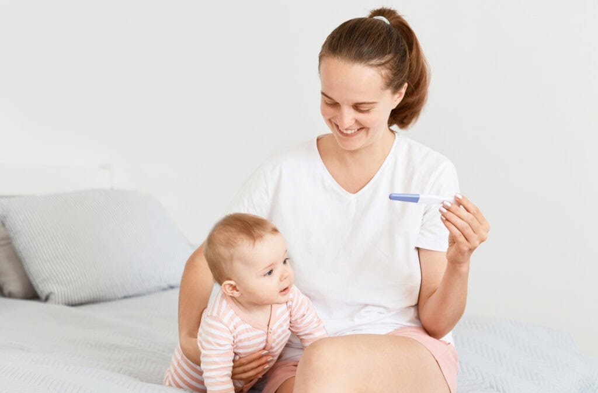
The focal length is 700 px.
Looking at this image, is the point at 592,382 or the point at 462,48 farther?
the point at 462,48

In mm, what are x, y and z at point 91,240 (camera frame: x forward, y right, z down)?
(2387, -704, 149)

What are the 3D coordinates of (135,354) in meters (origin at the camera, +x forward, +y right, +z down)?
(1.68, -0.39, 0.38)

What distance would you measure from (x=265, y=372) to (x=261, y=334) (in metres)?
0.11

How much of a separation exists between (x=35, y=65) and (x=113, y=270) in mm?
981

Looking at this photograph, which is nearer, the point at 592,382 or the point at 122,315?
the point at 592,382

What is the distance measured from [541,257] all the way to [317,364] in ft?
5.65

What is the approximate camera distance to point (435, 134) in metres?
2.74

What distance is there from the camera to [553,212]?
2531mm

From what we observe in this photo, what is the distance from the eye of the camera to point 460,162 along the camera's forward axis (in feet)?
8.83

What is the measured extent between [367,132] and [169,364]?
73cm

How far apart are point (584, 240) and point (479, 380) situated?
1.18m

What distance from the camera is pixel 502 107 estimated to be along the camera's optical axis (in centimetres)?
259

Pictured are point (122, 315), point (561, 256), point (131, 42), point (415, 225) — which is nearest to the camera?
point (415, 225)

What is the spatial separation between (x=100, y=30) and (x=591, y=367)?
2.29 metres

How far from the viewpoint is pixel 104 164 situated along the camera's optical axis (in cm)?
303

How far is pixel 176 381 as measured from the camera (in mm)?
1377

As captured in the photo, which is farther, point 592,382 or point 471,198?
point 471,198

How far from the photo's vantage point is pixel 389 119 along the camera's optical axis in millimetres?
1574

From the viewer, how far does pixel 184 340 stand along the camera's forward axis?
1.37m

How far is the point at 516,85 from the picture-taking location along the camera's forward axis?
2551 mm

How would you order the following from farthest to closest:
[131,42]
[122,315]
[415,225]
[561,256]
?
[131,42], [561,256], [122,315], [415,225]

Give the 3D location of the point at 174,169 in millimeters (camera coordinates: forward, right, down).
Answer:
(3156, -561, -121)
